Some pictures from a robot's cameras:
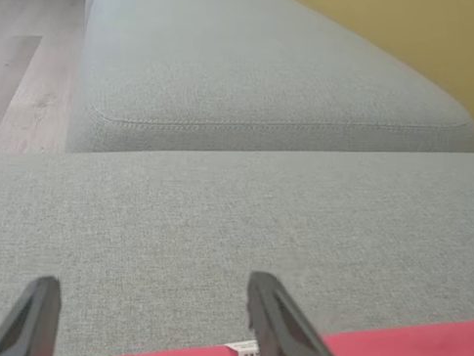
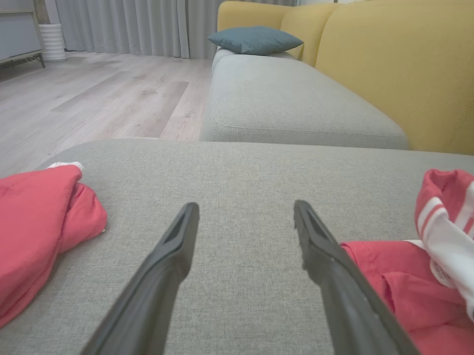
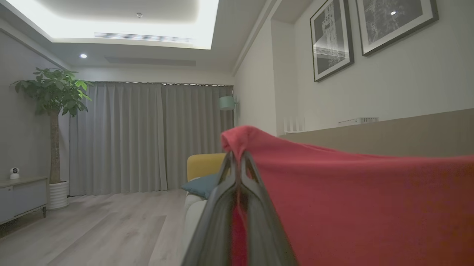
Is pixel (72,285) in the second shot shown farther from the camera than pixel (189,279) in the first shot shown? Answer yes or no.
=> No
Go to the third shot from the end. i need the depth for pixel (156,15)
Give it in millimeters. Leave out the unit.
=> 981
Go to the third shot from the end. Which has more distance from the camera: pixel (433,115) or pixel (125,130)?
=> pixel (433,115)
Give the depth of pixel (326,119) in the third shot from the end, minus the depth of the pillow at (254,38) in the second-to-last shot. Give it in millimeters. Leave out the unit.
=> -890
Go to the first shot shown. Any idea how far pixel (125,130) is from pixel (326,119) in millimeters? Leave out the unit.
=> 254
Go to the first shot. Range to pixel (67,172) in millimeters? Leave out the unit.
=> 382
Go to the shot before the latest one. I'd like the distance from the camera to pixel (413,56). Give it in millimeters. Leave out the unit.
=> 691
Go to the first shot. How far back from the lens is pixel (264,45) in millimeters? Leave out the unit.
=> 815
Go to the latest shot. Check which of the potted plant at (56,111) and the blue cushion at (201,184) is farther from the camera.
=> potted plant
